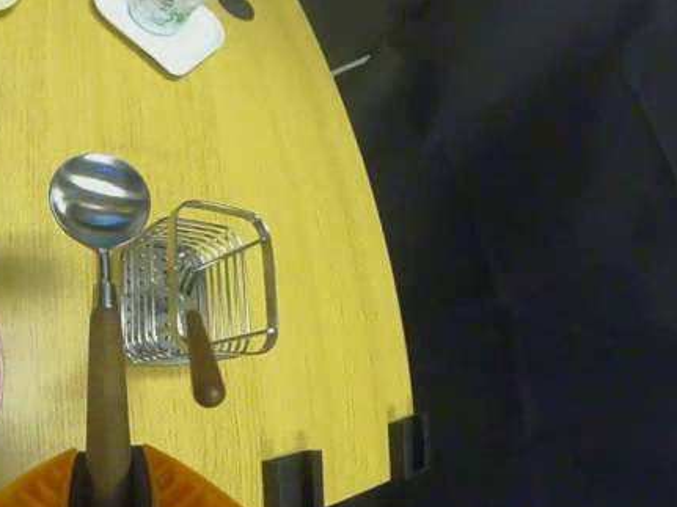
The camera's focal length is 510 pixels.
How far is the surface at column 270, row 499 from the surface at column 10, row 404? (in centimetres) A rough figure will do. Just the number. 24
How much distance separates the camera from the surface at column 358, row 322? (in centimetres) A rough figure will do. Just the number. 55
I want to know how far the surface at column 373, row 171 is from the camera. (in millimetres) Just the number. 985
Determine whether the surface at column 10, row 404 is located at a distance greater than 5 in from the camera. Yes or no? yes
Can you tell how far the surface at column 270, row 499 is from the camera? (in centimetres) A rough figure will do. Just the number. 39
